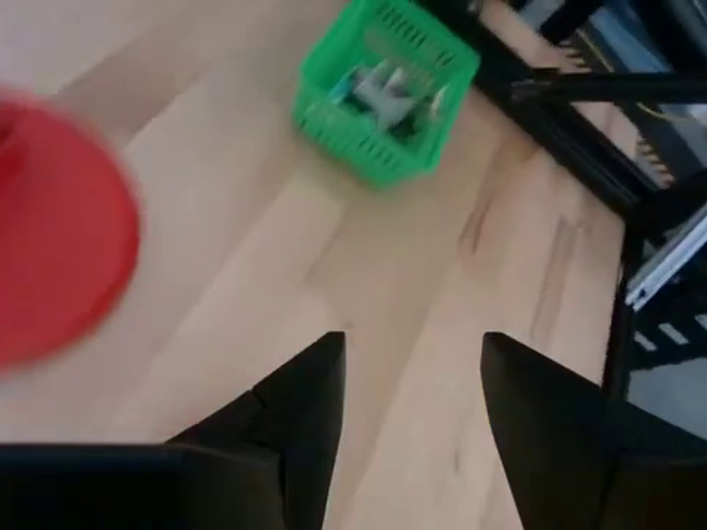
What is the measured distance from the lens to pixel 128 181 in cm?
27.3

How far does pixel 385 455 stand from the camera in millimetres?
310

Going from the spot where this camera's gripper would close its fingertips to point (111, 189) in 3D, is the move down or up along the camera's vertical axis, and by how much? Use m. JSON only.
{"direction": "up", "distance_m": 0.061}

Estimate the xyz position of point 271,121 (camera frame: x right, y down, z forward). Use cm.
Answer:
(-6.2, -10.9, 36.6)

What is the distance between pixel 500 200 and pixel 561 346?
5.82 inches

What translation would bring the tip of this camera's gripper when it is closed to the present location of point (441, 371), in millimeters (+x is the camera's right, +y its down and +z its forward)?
(52, 60, 245)

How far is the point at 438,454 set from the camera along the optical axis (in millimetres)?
328

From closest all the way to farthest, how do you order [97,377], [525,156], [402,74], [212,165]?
1. [97,377]
2. [212,165]
3. [402,74]
4. [525,156]

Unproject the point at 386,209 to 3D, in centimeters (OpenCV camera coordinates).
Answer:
(2.7, -4.5, 38.6)

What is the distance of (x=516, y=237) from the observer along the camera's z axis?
0.449 m

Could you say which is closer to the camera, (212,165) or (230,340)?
(230,340)

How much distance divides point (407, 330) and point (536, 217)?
21.3 cm

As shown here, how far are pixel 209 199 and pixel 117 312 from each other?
0.309ft

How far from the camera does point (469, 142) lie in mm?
469

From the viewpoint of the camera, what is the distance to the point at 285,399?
7.1 centimetres

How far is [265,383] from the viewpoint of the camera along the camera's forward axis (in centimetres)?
7.8

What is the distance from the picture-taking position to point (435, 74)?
429 millimetres

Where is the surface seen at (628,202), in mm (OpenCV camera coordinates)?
(319, -73, 541)

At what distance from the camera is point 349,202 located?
0.373 meters

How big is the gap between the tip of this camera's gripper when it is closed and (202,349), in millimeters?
204

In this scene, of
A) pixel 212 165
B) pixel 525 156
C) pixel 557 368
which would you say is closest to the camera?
pixel 557 368

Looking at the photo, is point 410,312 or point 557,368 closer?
point 557,368

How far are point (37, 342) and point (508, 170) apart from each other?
1.383 ft

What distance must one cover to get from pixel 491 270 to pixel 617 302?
0.175 meters

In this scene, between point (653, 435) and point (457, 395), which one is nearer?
point (653, 435)

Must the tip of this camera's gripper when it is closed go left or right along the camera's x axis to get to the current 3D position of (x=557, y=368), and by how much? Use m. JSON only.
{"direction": "right", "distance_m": 0.023}

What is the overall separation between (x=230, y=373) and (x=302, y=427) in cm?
23.3
